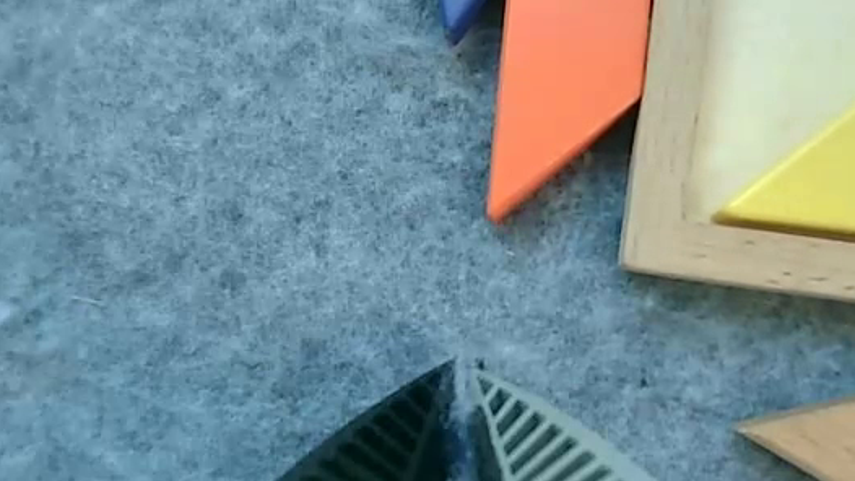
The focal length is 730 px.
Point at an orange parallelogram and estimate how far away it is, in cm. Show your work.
Location: (574, 49)
Opposite edges: (502, 44), (644, 58)
Apparent size = √((644 - 502)² + (58 - 44)²) = 143 px
True size ≈ 2.4 cm
Distance = focal length · true size / apparent size = 730 · 2.4 / 143 = 12.3 cm
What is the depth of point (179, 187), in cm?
13.6
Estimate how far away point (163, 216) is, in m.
0.135
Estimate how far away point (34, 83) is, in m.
0.138
